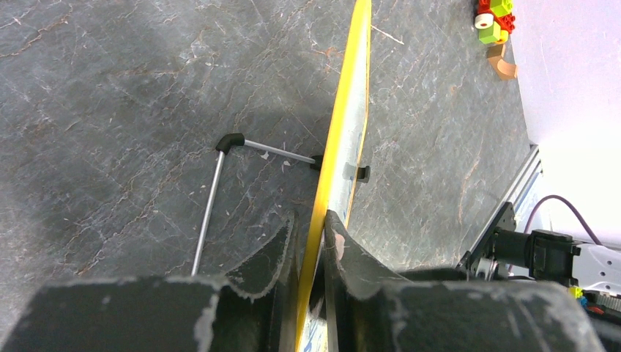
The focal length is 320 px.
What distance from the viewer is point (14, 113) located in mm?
190

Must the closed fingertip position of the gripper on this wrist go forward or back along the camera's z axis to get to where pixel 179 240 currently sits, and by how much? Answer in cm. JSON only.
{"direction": "forward", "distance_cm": 10.5}

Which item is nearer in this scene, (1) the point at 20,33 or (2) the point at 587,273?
(1) the point at 20,33

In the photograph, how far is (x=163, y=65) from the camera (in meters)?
0.24

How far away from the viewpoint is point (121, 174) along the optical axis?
227 mm

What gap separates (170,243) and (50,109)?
0.396 ft

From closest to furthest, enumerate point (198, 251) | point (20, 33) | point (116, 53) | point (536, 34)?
point (20, 33) < point (116, 53) < point (198, 251) < point (536, 34)

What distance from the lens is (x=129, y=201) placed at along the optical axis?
0.23 meters

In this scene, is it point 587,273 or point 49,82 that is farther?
point 587,273

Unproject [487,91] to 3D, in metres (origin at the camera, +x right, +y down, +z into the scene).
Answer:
(0.315, -0.157, 0.575)

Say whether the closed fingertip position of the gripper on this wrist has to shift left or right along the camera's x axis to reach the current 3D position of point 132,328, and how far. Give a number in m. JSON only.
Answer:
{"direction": "left", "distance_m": 0.016}

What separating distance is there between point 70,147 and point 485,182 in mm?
613

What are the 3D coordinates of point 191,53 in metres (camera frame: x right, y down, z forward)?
(-0.099, -0.099, 0.252)

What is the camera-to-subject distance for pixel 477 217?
57.6cm

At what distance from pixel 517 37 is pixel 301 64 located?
0.57 m

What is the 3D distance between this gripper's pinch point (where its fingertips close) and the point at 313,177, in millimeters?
187

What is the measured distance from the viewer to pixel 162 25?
0.777 ft

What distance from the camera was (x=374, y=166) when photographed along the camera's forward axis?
0.39 m

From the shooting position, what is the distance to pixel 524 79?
67.6 cm

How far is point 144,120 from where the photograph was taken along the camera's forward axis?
0.23 metres

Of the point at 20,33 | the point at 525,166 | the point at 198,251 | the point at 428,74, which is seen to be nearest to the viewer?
the point at 20,33

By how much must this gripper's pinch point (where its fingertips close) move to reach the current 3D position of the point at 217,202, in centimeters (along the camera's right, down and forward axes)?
(-8.2, 0.4, 12.2)

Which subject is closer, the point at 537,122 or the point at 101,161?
the point at 101,161

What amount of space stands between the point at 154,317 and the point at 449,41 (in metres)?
0.55

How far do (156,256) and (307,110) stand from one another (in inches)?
7.56

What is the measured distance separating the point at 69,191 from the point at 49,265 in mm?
50

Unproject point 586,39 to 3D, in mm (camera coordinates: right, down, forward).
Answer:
(500, -252, 578)
